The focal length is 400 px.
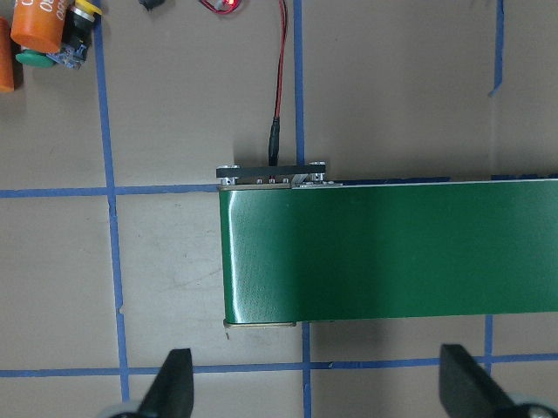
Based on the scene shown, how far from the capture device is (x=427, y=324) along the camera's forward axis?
1.737ft

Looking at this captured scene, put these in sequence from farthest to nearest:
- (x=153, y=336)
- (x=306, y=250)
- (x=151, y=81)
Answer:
(x=153, y=336), (x=151, y=81), (x=306, y=250)

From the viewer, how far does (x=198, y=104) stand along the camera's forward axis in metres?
0.50

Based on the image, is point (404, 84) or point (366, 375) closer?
point (404, 84)

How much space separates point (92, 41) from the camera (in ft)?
1.60

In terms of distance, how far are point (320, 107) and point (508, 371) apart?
0.43 metres

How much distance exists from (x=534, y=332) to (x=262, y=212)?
15.78 inches

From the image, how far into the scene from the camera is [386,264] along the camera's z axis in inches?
17.56

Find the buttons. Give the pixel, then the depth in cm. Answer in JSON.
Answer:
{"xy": [35, 59], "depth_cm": 46.6}

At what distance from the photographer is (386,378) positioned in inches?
21.16

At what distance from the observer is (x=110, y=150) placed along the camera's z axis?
502mm

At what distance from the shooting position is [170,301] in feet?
1.72

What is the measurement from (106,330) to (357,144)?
40.4 cm

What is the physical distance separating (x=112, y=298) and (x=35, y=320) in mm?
107

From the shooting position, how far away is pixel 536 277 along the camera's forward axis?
45.0 centimetres

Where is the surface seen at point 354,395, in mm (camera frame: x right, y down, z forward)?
(96, 252, 540)

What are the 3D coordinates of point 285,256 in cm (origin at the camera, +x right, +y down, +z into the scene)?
(0.3, 5.3, 44.4)

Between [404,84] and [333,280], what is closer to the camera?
[333,280]
